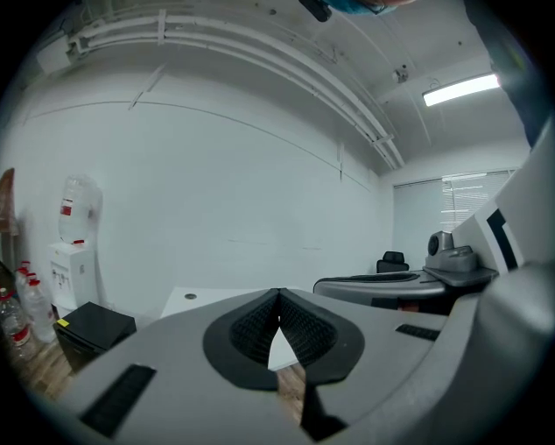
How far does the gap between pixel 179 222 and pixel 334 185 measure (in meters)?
1.667

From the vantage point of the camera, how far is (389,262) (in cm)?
167.1

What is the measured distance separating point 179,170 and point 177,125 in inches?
16.24

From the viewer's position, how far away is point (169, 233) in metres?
0.786

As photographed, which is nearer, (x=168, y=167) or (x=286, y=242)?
(x=168, y=167)

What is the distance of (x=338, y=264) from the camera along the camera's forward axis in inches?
61.42

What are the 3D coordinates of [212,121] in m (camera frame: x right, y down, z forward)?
(-0.559, -0.873, 0.910)

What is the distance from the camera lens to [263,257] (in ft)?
3.647

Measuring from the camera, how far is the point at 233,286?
38.65 inches

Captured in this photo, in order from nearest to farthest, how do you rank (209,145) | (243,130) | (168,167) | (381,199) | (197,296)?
1. (197,296)
2. (168,167)
3. (209,145)
4. (243,130)
5. (381,199)

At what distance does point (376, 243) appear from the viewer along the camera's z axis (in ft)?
6.909

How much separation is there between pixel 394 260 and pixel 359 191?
1.247 metres

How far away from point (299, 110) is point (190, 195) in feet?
5.214

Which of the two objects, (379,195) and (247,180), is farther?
(379,195)

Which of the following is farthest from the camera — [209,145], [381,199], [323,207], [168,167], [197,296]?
[381,199]

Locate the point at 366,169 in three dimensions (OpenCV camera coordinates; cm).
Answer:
(157.3, -94.3, 200.4)

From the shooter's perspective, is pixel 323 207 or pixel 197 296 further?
pixel 323 207

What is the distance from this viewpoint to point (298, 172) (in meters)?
1.297

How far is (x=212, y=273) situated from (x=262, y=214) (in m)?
0.624

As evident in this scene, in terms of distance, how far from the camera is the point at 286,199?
122.7 cm

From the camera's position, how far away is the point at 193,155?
86.0 cm

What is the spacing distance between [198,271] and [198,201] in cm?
52.3

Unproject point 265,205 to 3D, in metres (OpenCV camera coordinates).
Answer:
(-0.102, -0.147, 1.129)
